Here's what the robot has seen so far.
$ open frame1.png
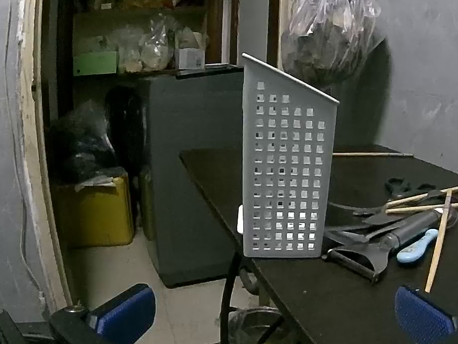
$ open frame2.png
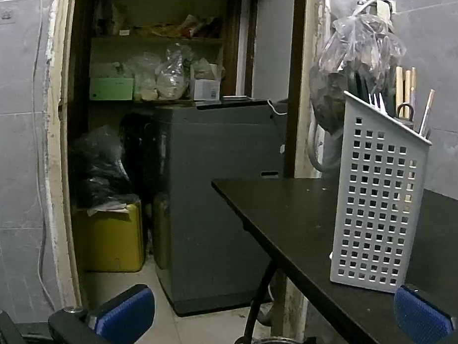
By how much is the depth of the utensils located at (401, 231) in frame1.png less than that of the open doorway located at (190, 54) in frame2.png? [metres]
1.751 m.

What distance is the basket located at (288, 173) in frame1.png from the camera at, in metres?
Roughly 0.314 m.

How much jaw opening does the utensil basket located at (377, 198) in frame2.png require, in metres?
Roughly 0.076 m.

